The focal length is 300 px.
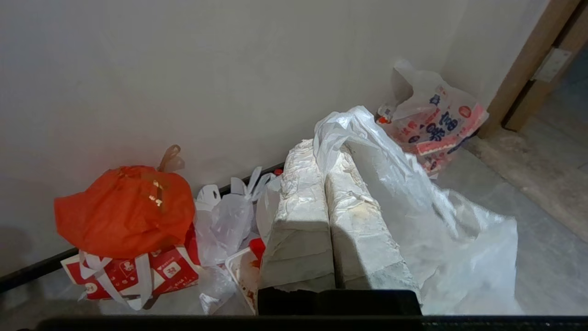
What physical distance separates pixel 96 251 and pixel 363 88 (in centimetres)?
77.6

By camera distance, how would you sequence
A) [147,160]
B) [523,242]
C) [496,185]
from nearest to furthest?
[147,160]
[523,242]
[496,185]

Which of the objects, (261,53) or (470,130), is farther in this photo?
(470,130)

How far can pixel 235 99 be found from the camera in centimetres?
70.5

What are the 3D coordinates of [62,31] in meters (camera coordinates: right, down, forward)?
(-0.368, -0.217, 0.467)

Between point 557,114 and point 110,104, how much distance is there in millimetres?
1505

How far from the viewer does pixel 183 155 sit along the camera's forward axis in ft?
2.441

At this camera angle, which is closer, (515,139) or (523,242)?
(523,242)

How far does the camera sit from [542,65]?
2.906ft

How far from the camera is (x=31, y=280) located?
2.515 ft

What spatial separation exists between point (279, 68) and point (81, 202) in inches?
19.40

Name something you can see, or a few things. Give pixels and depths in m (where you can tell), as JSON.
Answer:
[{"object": "thin translucent white trash bag", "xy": [414, 207]}, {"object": "grey floor tiles", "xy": [542, 248], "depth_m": 0.788}]

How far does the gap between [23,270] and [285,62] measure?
0.836 metres

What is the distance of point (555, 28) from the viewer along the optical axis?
0.802 m

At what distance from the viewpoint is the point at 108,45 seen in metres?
0.508

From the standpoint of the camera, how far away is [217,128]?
736mm

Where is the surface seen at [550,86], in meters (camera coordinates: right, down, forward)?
(0.806, -0.258, 0.925)

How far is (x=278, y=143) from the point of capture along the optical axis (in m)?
0.879
